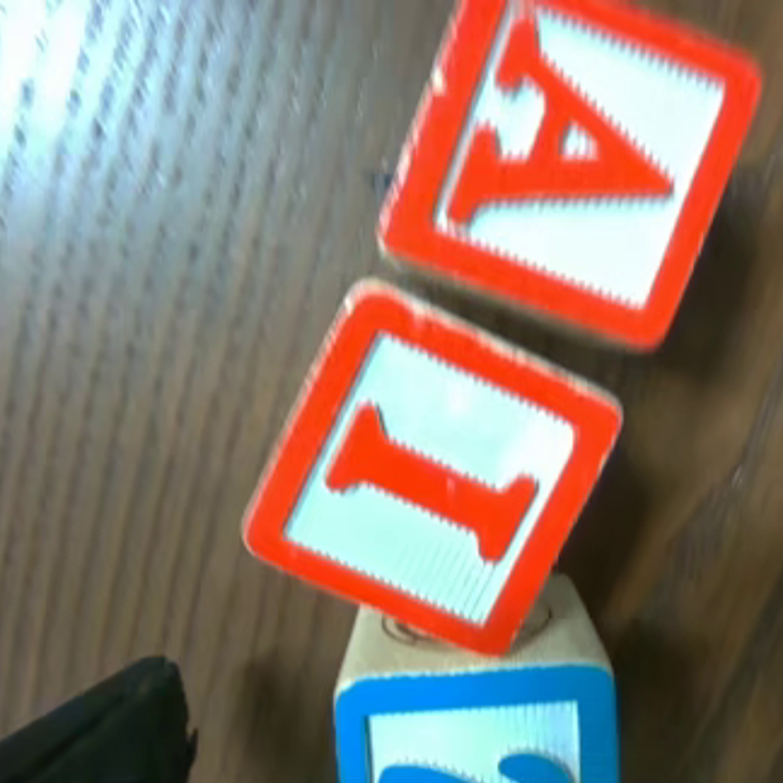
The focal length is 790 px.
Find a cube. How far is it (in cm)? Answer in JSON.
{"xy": [474, 735], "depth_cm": 8.1}
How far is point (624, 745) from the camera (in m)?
0.115
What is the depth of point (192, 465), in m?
0.106
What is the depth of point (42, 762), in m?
0.070
